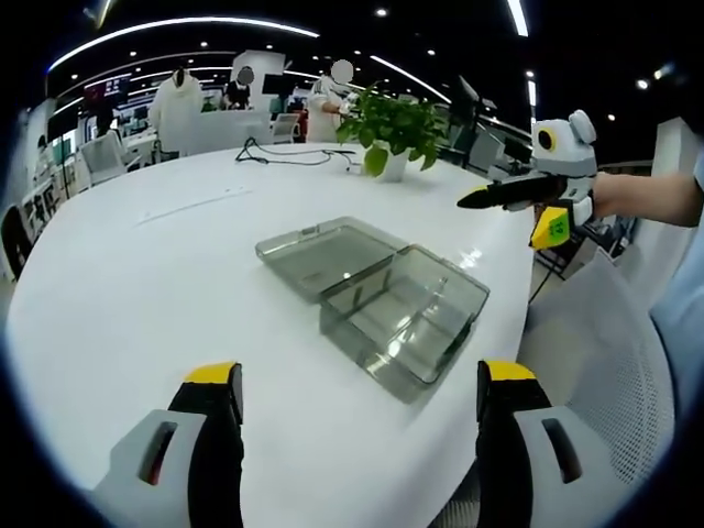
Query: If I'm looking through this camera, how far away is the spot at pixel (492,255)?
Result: 42.3 centimeters.
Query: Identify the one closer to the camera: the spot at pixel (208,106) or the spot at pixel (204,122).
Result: The spot at pixel (204,122).
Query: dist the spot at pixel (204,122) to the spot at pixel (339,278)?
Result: 106.8 centimeters.
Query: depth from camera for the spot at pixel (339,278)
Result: 24.0 centimeters.
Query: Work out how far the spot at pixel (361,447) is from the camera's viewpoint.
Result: 12.9 centimeters.
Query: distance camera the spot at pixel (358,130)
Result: 60.0 centimeters.
